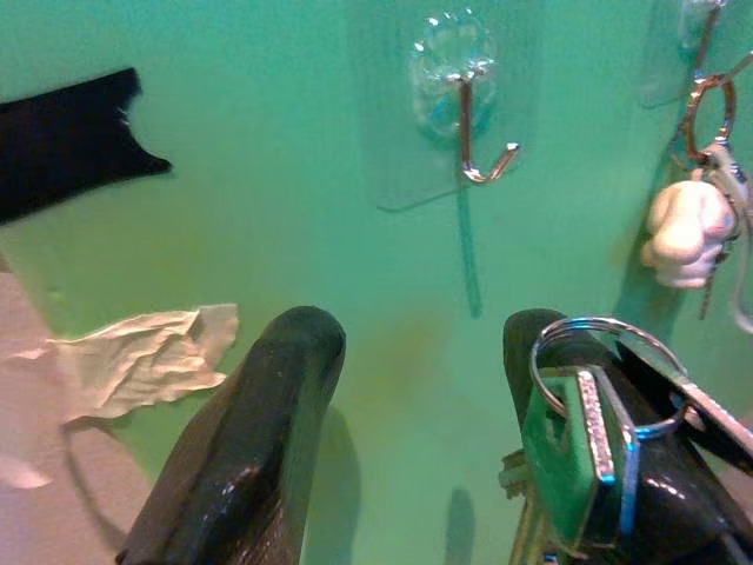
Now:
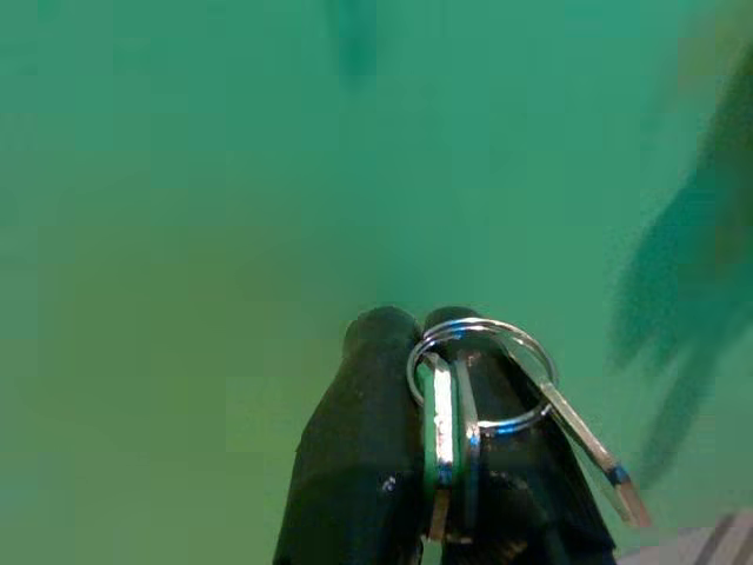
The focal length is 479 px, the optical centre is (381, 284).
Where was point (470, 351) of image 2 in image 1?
on the gripper
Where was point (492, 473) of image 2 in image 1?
on the gripper
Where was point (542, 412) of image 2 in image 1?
on the gripper
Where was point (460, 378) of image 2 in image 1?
on the gripper
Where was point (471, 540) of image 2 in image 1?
on the gripper
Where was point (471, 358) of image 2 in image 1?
on the gripper
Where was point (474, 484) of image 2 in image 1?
on the gripper
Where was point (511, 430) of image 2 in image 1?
on the gripper
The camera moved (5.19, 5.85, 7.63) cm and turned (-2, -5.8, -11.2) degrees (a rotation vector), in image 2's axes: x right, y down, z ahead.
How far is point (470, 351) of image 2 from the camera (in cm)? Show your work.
Match in image 1: it moves with the camera, so can't triangulate
Depth by eye ~ 7.8 cm
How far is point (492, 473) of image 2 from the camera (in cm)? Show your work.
Match in image 1: it moves with the camera, so can't triangulate
Depth by eye ~ 6.0 cm
